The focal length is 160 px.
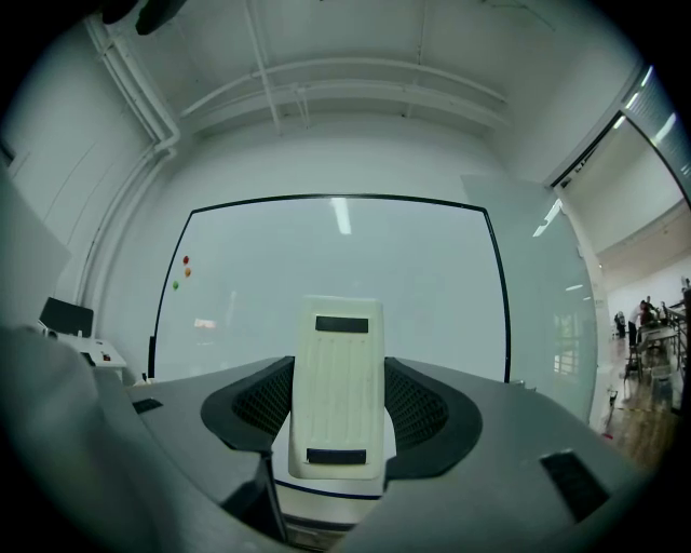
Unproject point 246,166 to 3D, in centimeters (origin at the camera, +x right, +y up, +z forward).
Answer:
(-82.4, 91.2, 109.9)

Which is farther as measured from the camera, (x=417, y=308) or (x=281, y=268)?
(x=281, y=268)

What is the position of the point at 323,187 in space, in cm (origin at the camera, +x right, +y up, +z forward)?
(-13.9, 56.3, 96.4)

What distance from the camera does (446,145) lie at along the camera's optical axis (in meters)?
1.176

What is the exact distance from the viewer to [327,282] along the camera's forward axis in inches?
16.03

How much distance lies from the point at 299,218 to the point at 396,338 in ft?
1.412

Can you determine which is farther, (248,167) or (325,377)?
(248,167)

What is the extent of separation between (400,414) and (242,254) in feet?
1.780

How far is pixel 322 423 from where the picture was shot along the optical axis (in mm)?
78

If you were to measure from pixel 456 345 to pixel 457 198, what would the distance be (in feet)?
3.377

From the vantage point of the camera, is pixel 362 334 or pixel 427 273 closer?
pixel 362 334

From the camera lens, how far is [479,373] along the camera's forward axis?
11.73 inches

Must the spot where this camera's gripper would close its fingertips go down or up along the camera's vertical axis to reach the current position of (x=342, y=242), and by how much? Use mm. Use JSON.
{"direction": "up", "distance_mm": 143}

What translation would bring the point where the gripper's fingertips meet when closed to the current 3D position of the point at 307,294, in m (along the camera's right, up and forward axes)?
(-0.088, 0.006, 0.295)

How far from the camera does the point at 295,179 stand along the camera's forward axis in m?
1.000

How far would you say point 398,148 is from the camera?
3.673 feet

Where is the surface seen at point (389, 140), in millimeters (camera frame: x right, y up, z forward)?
(384, 1175, 1163)

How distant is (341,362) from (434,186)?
124.1 centimetres

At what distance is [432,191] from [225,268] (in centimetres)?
119.2

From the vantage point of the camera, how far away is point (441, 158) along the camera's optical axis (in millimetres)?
1082

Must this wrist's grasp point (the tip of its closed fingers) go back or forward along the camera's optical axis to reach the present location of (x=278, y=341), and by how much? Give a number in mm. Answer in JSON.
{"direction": "forward", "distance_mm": 263}

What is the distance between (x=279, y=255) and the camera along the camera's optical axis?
445 millimetres

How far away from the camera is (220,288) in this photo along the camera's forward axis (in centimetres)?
43.1

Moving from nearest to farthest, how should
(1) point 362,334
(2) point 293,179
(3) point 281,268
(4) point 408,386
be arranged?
(4) point 408,386 < (1) point 362,334 < (3) point 281,268 < (2) point 293,179

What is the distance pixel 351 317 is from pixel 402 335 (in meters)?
0.299

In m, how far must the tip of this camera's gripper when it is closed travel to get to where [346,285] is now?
0.295

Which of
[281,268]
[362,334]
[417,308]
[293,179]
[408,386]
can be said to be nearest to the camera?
[408,386]
